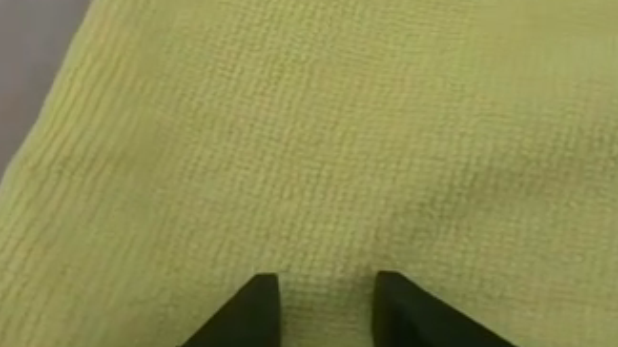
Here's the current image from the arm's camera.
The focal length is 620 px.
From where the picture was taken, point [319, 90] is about 117mm away.
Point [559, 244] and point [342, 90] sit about 47mm from each other.
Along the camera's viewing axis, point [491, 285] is 104mm out.
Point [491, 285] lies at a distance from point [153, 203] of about 60mm.
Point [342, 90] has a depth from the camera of 117mm.
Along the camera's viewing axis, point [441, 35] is 121mm out.
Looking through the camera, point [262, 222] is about 108mm away.
